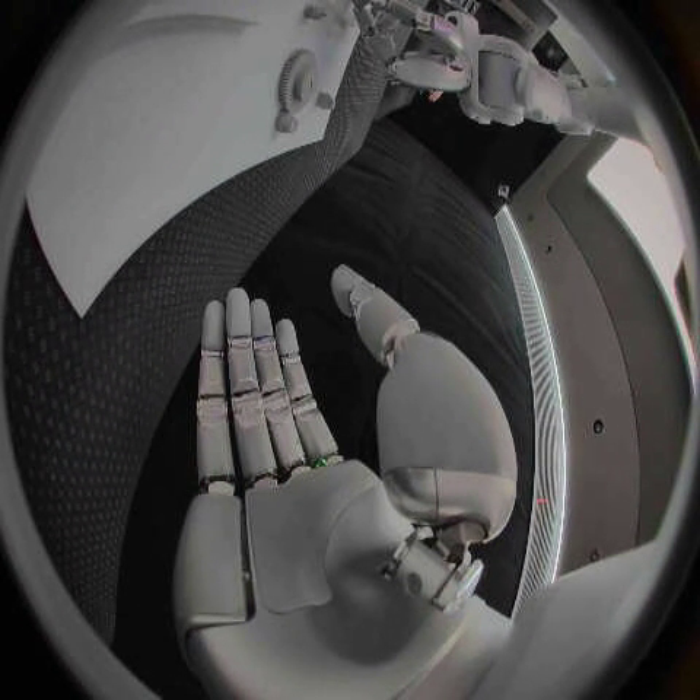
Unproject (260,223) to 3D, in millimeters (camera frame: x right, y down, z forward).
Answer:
(-126, -152, 257)

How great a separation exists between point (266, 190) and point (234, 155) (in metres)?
0.098

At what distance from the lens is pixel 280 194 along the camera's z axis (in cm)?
26.9

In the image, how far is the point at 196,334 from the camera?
0.211 m

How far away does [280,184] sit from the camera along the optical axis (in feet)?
0.821

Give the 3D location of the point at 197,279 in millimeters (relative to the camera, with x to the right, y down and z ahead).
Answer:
(-157, -61, 171)

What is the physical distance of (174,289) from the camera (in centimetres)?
14.0

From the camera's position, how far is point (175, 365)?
0.603ft

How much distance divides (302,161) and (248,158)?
162 mm

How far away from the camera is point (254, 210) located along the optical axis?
222 mm

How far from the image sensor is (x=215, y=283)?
21.1cm

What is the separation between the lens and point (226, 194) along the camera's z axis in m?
0.154

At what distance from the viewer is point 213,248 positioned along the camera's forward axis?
17.7 cm

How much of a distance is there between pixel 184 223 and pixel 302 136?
20.5 centimetres

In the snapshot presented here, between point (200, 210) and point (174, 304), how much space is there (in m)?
0.076

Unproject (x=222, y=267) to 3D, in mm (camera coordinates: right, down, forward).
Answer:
(-153, -83, 213)
